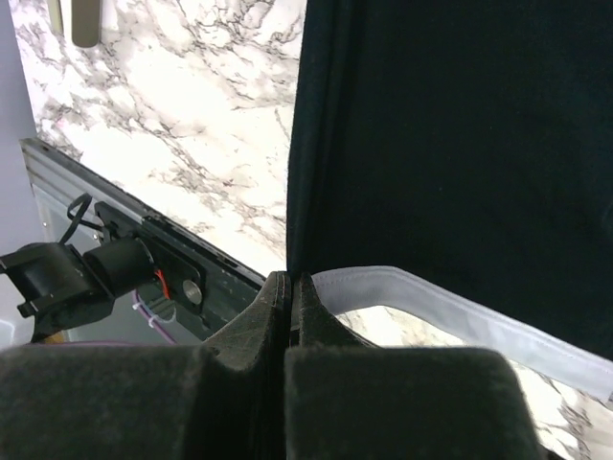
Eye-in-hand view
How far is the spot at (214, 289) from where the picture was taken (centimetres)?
40.9 cm
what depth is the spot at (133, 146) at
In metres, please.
0.399 m
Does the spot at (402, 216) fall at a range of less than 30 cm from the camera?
yes
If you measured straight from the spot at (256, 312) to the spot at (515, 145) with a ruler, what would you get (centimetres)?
17.0 cm
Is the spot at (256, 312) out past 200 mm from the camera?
no
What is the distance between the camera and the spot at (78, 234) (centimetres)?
55.1 cm
